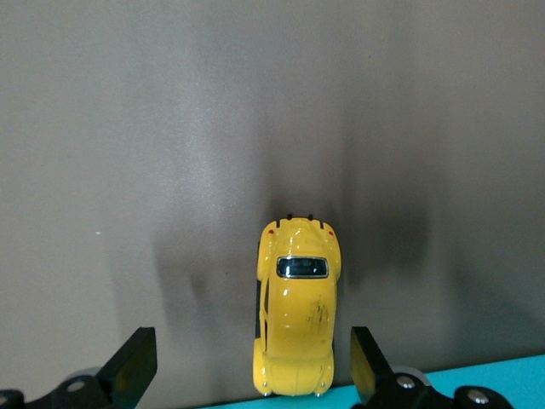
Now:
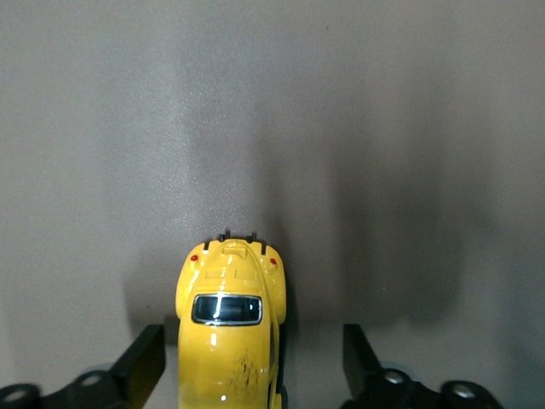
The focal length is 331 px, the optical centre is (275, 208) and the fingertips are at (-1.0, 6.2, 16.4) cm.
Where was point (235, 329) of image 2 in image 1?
[310, 281]
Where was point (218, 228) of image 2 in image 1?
[284, 210]
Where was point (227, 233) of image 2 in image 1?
[292, 214]
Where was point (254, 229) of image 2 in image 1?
[311, 211]
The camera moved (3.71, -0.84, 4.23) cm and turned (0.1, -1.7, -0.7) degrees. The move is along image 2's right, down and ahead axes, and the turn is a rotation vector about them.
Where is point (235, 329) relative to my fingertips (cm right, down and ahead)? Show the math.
In image 1: (310, 281)
Lens distortion: small
Corrected for the turn = (310, 281) rotated by (-0.1, 1.7, 0.7) degrees = (319, 282)
Parallax in x = 319 - 235 = 84 px
Pixels from centre = 319 - 275 = 44 px
Depth = (focal length * move right - pixels from centre * move ahead) / parallax = (331 * 3.71 - 44 * 4.23) / 84 = (1228.01 - 186.12) / 84 = 1041.89 / 84 = 12.4 cm
Right of the camera = (x - centre x) * depth / focal length = (235 - 275) * 12.4 / 331 = -1.5 cm
Down from the camera = (y - centre y) * depth / focal length = (329 - 208) * 12.4 / 331 = 4.5 cm
Offset = (right, down, depth) - fingertips = (-1.5, 4.5, 12.4) - (-1.0, 6.2, 16.4) = (-0.5, -1.7, -4.0) cm
Between the fingers? no
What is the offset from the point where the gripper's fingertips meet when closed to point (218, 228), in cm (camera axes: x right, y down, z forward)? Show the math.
In image 1: (284, 210)
Lens distortion: small
Corrected for the turn = (284, 210) rotated by (-0.1, 1.7, 0.7) degrees = (294, 211)
Parallax in x = 294 - 218 = 76 px
Pixels from centre = 294 - 275 = 19 px
Depth = (focal length * move right - pixels from centre * move ahead) / parallax = (331 * 3.71 - 19 * 4.23) / 76 = (1228.01 - 80.37) / 76 = 1147.64 / 76 = 15.1 cm
Right of the camera = (x - centre x) * depth / focal length = (218 - 275) * 15.1 / 331 = -2.6 cm
Down from the camera = (y - centre y) * depth / focal length = (228 - 208) * 15.1 / 331 = 0.9 cm
Offset = (right, down, depth) - fingertips = (-2.6, 0.9, 15.1) - (-1.0, 6.2, 16.4) = (-1.6, -5.3, -1.3) cm
Between the fingers? no
